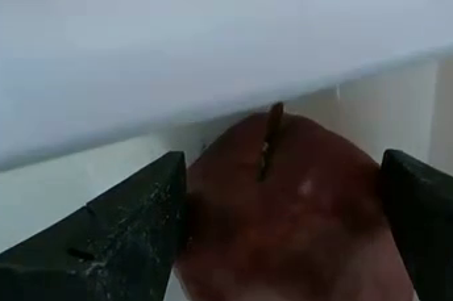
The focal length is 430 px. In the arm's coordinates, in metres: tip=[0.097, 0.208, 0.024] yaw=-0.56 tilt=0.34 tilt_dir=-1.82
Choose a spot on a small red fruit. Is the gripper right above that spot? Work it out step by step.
Small red fruit: pixel (287, 224)
Where the gripper would land: (296, 179)
Gap right in the image: about -0.006 m
Gap up in the image: about 0.003 m
Image right, in the arm's axes = (cos(yaw), sin(yaw)) = (cos(-0.56), sin(-0.56)) = (0.847, -0.531)
Image up, in the arm's axes = (-sin(yaw), cos(yaw)) = (0.531, 0.847)
Move = gap right * image right + gap up * image up = -0.006 * (0.847, -0.531) + 0.003 * (0.531, 0.847) = (-0.003, 0.006) m
Target = tip + move = (0.097, 0.208) + (-0.003, 0.006) = (0.094, 0.214) m
Distance to move = sqrt((-0.003)^2 + 0.006^2) = 0.007 m
Lined up (within 0.02 m)? 0.007 < 0.02, so yes
